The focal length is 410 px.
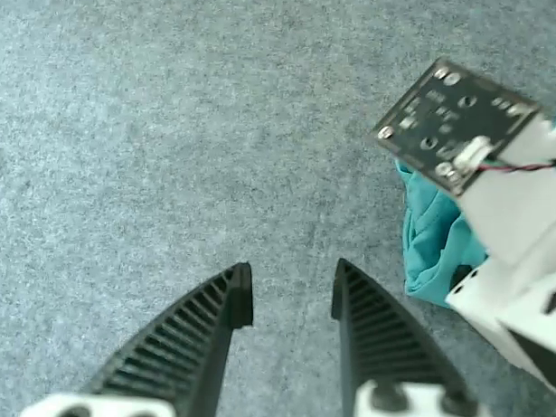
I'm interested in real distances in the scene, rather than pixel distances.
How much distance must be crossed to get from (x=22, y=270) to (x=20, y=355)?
66mm

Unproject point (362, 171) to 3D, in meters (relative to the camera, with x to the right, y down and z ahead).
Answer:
(0.061, -0.027, 0.294)

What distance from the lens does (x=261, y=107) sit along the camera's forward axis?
317 millimetres

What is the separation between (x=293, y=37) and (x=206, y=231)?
0.548ft

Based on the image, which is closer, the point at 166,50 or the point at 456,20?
the point at 456,20

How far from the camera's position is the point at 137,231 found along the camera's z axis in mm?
315

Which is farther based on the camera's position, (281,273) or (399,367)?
(281,273)

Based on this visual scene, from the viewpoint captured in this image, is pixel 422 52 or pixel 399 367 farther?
pixel 422 52

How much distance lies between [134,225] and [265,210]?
4.09 inches

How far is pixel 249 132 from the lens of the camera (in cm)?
31.4

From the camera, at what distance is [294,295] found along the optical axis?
285mm

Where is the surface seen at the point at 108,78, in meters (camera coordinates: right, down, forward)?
(-0.144, -0.111, 0.347)

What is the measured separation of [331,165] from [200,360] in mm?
225

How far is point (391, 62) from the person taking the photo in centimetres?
30.6

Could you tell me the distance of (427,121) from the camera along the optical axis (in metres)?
0.146

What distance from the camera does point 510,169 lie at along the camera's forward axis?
136 millimetres

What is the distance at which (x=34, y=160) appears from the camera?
344mm
